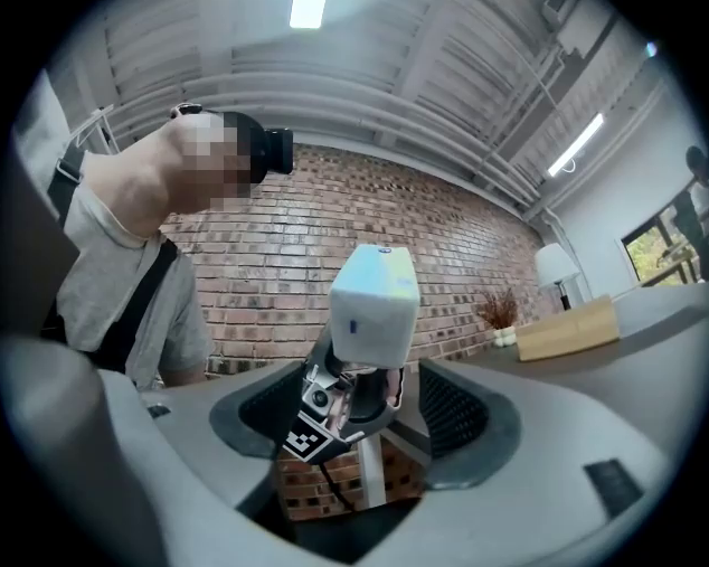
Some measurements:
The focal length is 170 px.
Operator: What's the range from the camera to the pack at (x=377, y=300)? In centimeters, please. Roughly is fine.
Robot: 12 cm.
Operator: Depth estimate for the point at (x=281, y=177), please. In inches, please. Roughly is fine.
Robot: 33 in.
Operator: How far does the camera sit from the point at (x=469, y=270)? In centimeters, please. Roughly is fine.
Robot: 90 cm.
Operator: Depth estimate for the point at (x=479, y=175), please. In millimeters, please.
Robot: 1359 mm.
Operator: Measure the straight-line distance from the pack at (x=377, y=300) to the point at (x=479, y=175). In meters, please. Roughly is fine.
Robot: 2.14 m.
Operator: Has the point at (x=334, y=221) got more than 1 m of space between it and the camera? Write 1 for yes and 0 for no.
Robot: 0
